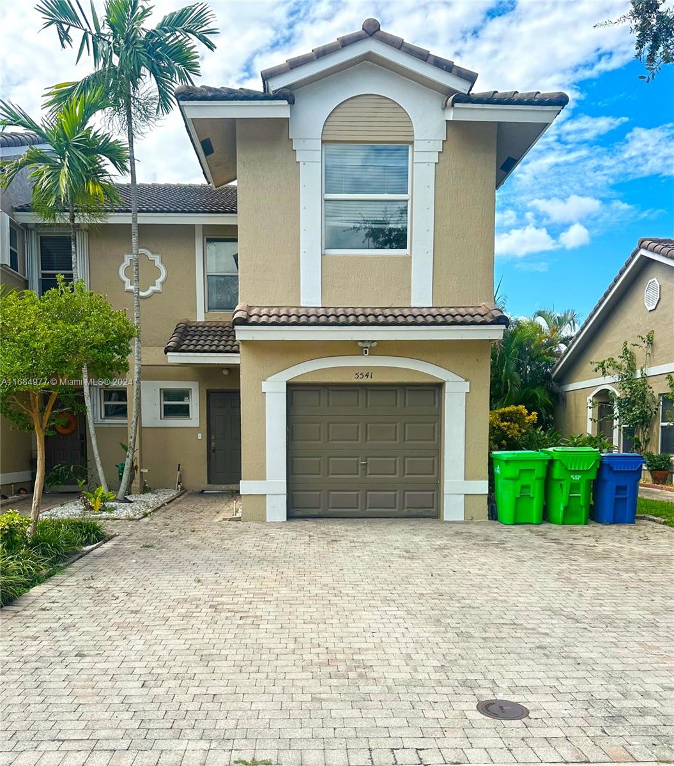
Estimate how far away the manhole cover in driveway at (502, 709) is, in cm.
347.5
